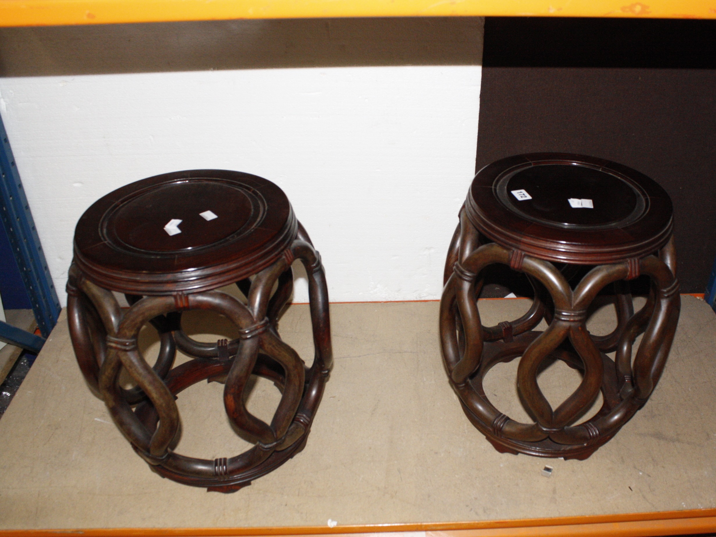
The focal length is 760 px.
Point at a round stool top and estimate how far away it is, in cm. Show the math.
Pixel: (183, 232)
Edge pixels: (73, 250), (295, 216)
Apparent size = √((295 - 73)² + (250 - 216)²) = 225 px
True size ≈ 33.9 cm
Distance = focal length × true size / apparent size = 760 × 33.9 / 225 = 114.5 cm
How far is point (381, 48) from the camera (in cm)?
138.3
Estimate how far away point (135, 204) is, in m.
1.224
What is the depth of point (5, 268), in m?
1.662
